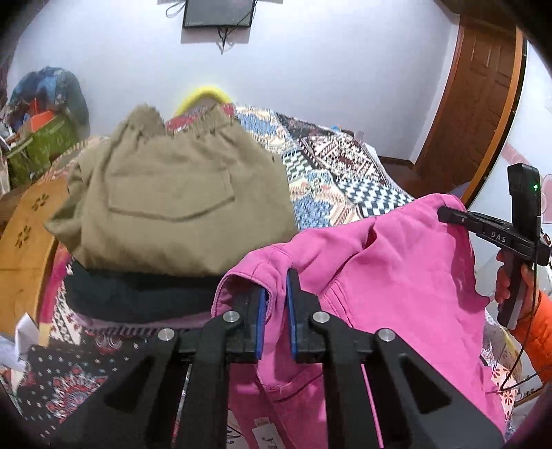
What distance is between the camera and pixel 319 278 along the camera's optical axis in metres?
0.13

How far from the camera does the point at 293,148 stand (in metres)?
0.49

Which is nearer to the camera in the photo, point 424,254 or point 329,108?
point 424,254

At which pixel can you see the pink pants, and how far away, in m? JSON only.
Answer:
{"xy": [397, 276], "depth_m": 0.143}

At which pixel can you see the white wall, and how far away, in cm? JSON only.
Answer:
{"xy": [311, 79], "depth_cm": 122.6}

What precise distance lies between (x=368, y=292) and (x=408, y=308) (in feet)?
0.15

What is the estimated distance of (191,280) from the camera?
0.17m

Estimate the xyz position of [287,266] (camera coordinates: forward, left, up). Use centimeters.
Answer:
(11.9, -0.6, -2.5)

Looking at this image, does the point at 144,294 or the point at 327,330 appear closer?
the point at 327,330

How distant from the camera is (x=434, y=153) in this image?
1.65 meters

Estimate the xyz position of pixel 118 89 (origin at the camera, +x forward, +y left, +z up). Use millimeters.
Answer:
(860, 1013, 850)

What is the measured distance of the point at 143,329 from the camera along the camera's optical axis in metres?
0.19

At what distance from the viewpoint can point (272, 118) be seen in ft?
2.05

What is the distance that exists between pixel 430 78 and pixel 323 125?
1330mm

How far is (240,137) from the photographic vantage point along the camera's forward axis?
0.22m

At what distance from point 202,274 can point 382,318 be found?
138mm

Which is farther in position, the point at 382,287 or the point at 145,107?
the point at 145,107

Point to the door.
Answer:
[483, 97]

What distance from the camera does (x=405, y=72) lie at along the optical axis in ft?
4.07

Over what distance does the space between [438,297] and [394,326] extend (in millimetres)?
77
